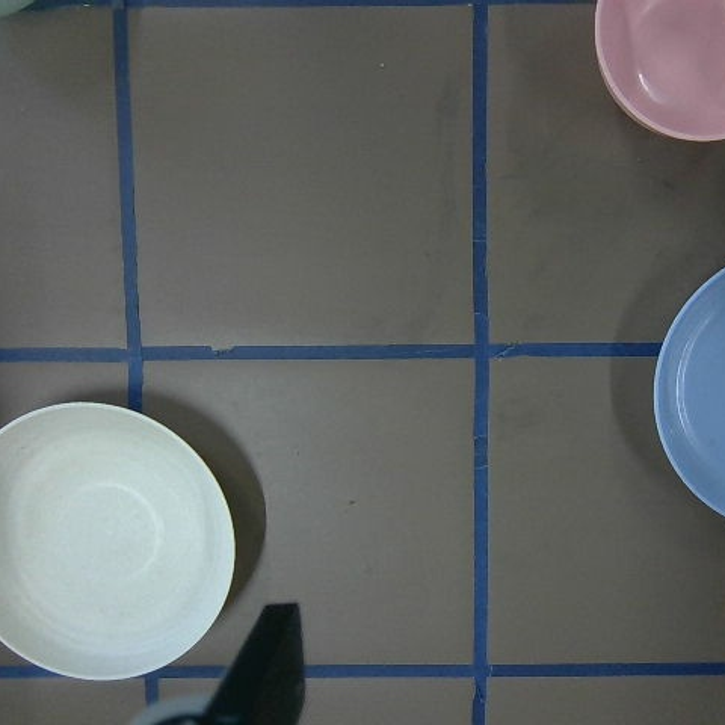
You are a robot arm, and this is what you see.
the pink plate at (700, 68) depth value ... 47.1 centimeters
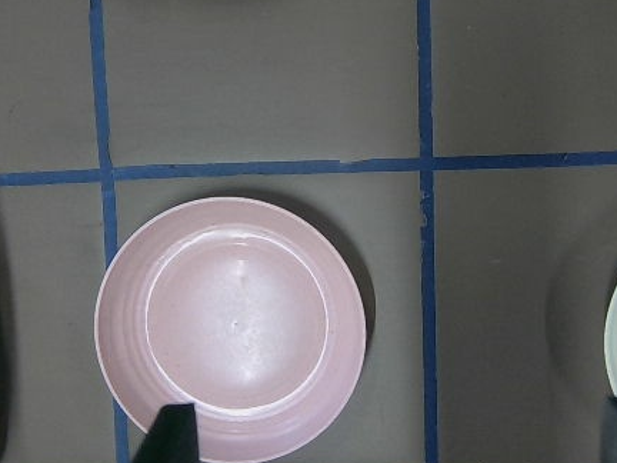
the pink plate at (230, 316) depth value ... 51.5 centimeters
